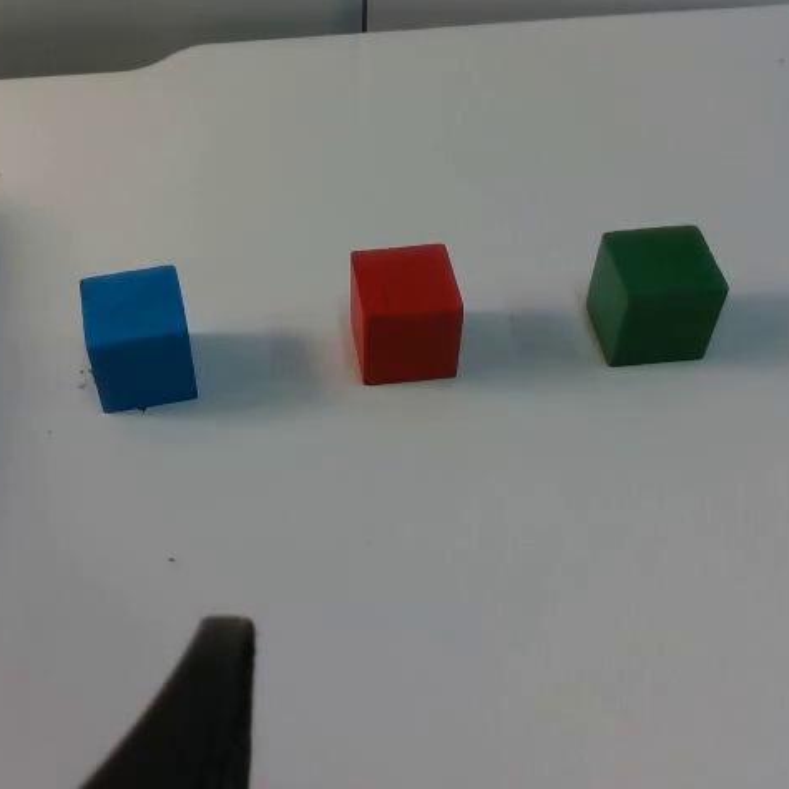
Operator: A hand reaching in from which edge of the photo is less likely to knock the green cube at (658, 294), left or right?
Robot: left
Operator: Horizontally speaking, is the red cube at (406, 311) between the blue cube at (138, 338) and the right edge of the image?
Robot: yes
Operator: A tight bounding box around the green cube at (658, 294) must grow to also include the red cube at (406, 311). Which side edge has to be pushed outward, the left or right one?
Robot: left
